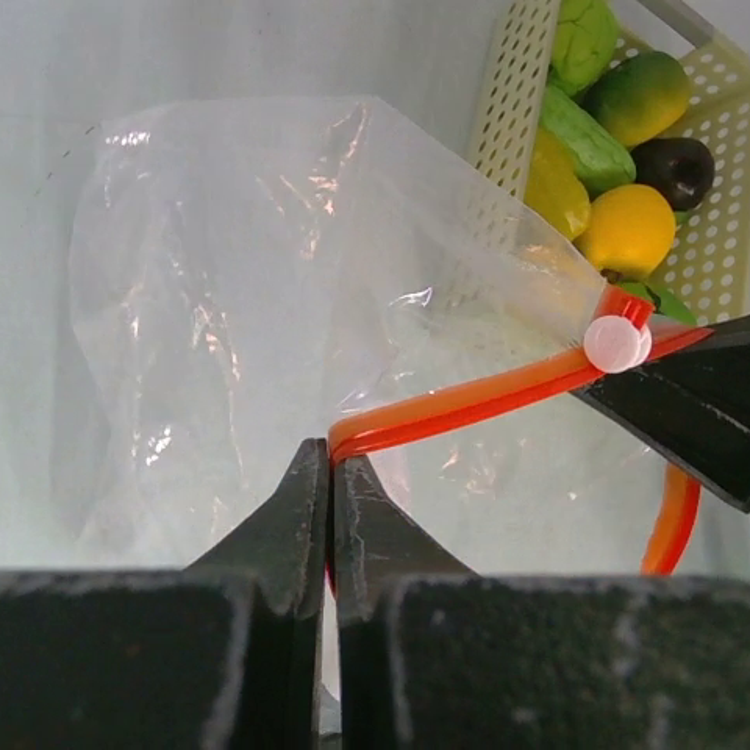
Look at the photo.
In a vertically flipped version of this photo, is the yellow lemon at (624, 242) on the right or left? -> right
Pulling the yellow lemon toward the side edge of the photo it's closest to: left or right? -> right
